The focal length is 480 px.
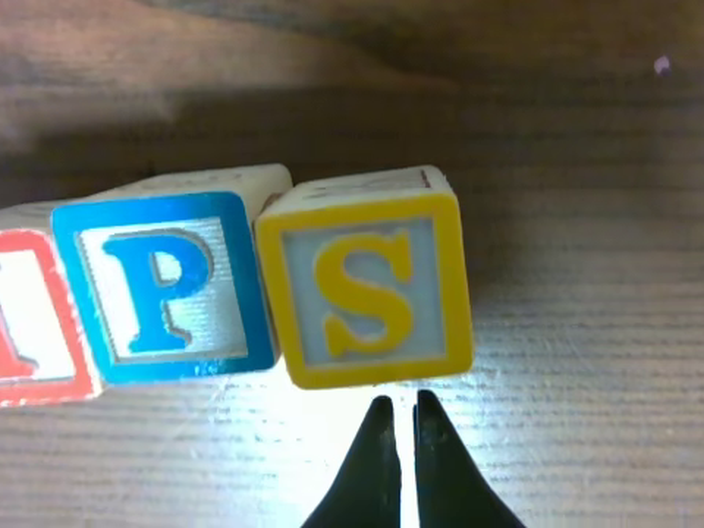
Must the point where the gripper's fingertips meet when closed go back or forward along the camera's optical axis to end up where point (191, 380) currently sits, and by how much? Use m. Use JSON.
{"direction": "forward", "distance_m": 0.021}

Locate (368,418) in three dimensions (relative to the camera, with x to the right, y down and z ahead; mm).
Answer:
(3, 27, 82)

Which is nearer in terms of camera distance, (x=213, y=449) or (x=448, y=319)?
(x=448, y=319)

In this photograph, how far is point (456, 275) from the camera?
0.070m

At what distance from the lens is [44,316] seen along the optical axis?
79mm

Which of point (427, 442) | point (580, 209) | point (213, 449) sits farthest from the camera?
point (213, 449)

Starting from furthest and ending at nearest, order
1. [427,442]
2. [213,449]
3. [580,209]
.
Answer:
[213,449]
[580,209]
[427,442]

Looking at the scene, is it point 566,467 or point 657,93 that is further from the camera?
point 566,467

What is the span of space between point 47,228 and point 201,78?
0.040m

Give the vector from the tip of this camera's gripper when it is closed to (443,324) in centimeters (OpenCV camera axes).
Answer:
(0.6, -2.5, -2.2)

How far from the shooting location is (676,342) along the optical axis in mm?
100

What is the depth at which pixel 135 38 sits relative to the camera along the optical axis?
9.3 cm

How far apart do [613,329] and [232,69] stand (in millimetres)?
96

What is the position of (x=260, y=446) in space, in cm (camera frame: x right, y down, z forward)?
(-2.2, 4.5, 11.9)

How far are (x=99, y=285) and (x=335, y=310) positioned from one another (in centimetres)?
3.7

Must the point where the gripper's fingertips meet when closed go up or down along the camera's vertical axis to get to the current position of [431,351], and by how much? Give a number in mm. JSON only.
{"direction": "up", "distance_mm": 21}

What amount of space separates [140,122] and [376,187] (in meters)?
0.052

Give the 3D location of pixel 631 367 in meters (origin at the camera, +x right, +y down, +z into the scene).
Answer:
(0.064, 0.024, 0.103)

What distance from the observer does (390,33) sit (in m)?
0.088

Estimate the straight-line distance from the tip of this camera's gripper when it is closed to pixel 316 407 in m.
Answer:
0.026

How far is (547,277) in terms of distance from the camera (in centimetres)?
9.9

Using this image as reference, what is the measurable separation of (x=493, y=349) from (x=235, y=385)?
0.061 m

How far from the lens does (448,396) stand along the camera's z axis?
11.0cm

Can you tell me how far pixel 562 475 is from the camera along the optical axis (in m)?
0.113

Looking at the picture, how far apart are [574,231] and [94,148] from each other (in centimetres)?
10.0

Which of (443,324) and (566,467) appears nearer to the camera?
(443,324)

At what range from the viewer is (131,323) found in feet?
0.255
